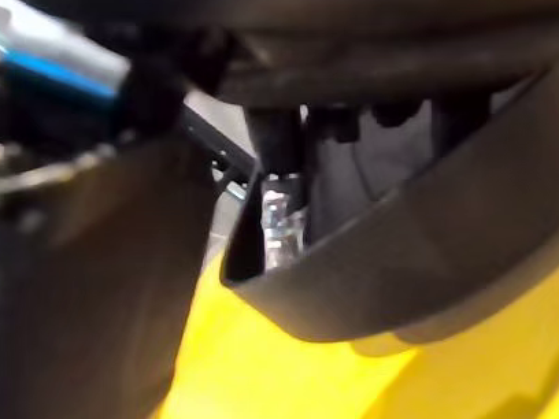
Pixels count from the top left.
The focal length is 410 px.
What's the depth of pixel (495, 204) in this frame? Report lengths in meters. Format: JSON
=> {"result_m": 0.093}
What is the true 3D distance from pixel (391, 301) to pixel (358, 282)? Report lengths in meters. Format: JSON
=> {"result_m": 0.010}
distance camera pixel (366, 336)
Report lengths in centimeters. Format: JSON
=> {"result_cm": 13.6}
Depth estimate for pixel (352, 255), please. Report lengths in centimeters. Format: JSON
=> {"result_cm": 10.2}
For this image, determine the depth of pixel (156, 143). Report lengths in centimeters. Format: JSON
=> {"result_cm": 5.2}
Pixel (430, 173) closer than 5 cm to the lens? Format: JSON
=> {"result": false}
